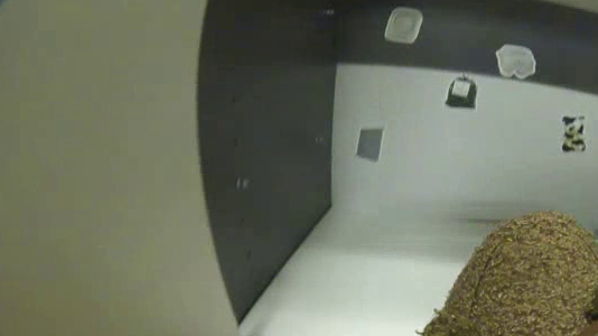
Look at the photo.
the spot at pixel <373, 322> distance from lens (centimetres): 23
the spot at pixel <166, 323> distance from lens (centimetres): 14
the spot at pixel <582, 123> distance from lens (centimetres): 31
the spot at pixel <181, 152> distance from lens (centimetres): 16
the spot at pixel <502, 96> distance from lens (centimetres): 35
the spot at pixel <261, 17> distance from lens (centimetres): 23
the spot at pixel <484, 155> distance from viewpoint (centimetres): 37
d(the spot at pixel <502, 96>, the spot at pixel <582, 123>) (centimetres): 11
